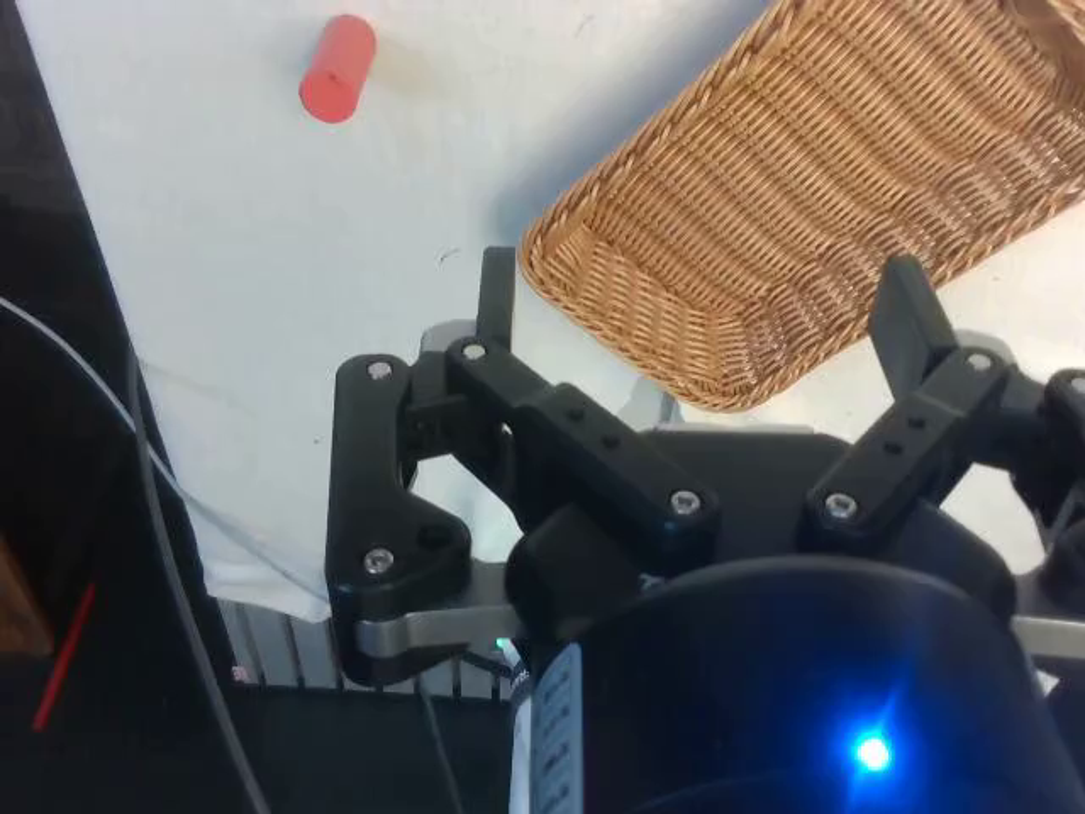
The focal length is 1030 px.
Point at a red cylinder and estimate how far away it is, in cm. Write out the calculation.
Pixel: (336, 75)
Edge pixels: (314, 57), (365, 80)
Span in the image = sqrt((365 - 314)**2 + (80 - 57)**2) = 56 px
Actual span ~ 2.7 cm
Distance = focal length * actual span / span in the image = 1030 * 2.7 / 56 = 49.7 cm
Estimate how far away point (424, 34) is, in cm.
55.8
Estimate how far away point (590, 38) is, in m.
0.56
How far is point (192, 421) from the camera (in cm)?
79.0
